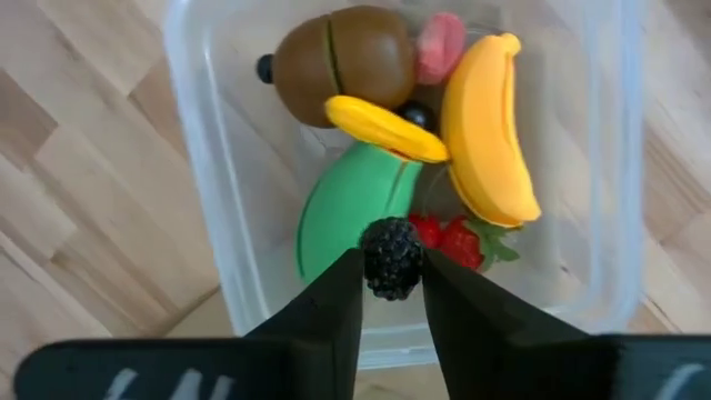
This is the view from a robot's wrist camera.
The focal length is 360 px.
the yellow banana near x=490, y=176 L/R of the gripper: right
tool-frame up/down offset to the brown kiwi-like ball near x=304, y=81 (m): 0.049 up
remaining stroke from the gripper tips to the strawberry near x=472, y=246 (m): 0.080
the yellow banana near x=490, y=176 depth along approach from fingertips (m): 0.070
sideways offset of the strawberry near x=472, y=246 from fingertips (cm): 4.9 to the right
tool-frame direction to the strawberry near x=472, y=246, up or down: down
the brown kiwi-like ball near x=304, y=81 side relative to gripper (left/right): left
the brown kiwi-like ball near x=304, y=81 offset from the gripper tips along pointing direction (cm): 7.0
